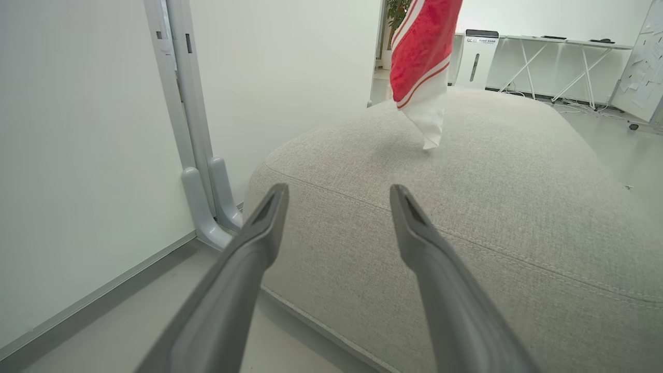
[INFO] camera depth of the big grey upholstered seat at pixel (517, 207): 26.3 centimeters
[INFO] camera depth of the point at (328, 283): 32.6 centimeters
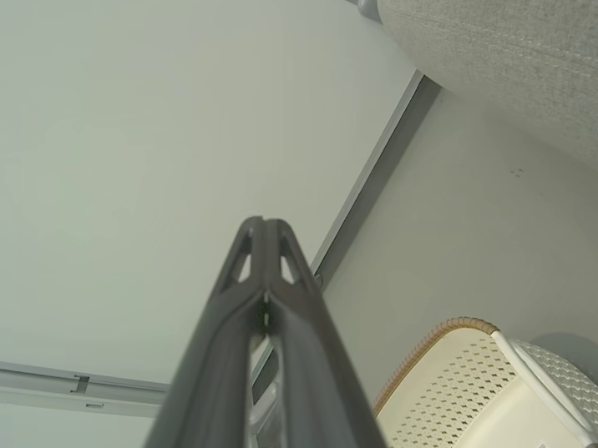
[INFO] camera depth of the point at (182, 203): 77.6 centimeters
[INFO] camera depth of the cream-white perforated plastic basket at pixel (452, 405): 54.0 centimeters
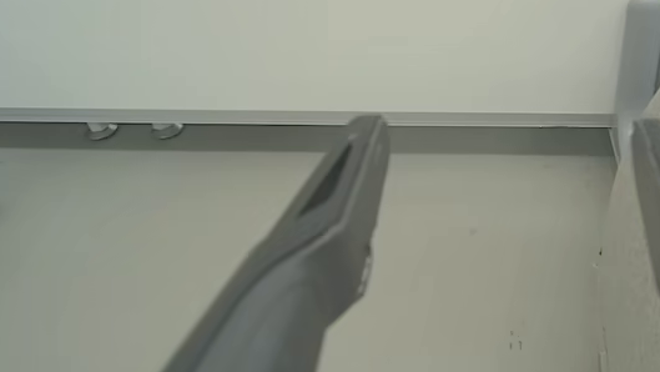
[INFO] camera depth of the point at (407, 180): 74.0 centimeters
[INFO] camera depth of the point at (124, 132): 90.6 centimeters
